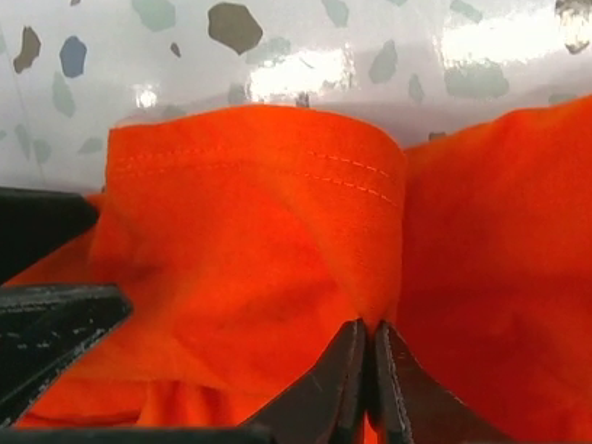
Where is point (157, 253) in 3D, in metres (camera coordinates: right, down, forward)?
(-0.050, 0.012, 0.218)

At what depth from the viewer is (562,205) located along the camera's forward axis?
152 mm

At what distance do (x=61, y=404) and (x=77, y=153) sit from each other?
0.110 m

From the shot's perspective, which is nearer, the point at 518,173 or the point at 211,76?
the point at 518,173

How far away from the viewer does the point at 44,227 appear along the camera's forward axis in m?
0.229

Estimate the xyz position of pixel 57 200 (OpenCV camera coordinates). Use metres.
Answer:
(-0.088, -0.007, 0.226)

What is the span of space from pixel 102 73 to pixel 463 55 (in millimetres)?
138

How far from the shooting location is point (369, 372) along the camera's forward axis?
115mm

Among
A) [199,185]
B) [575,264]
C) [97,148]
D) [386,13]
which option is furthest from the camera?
[97,148]

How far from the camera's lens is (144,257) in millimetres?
222

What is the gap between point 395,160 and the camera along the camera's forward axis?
0.521 feet

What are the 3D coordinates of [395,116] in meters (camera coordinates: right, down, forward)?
(0.033, -0.035, 0.191)

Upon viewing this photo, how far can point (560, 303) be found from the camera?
15.4 centimetres

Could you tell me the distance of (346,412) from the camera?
8.6cm

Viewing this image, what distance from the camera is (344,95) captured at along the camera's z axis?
0.197 m

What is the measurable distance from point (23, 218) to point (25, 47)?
71 mm

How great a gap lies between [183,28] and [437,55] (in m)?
0.092

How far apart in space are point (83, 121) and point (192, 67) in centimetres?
5.5

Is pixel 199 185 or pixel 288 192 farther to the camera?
pixel 199 185

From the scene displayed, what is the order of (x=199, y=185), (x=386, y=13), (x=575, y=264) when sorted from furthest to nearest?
(x=199, y=185) > (x=386, y=13) > (x=575, y=264)

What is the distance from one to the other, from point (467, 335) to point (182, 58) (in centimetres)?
14.1

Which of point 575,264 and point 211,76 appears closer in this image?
point 575,264

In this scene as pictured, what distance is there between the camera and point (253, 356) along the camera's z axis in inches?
8.04
